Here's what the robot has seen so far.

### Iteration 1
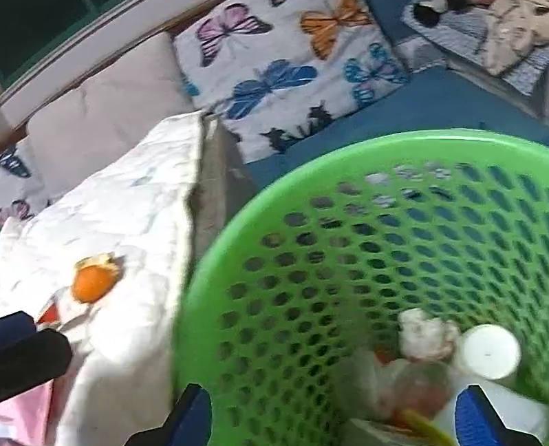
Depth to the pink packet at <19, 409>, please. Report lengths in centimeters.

23.4 cm


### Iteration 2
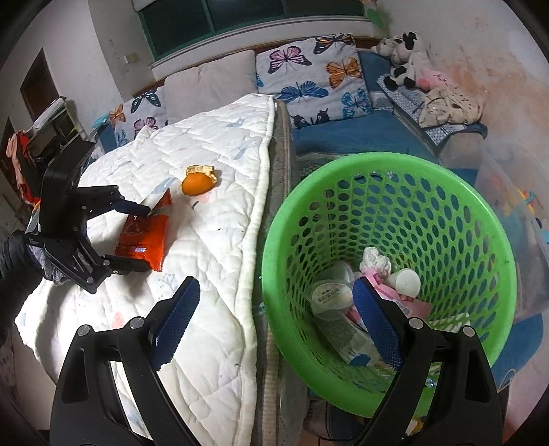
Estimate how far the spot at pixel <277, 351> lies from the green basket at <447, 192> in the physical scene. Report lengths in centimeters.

25.3 cm

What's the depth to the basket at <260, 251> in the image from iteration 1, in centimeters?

29.5 cm

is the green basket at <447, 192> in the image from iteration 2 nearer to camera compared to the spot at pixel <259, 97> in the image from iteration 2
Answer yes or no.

yes

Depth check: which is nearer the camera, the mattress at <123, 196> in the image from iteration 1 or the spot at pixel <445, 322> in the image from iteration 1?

the spot at pixel <445, 322> in the image from iteration 1

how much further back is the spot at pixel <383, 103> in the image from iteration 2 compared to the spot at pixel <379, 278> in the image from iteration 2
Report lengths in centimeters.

69.9 cm

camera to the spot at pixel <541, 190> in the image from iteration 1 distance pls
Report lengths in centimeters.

23.6 cm

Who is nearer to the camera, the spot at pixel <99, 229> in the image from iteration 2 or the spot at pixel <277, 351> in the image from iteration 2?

the spot at pixel <277, 351> in the image from iteration 2

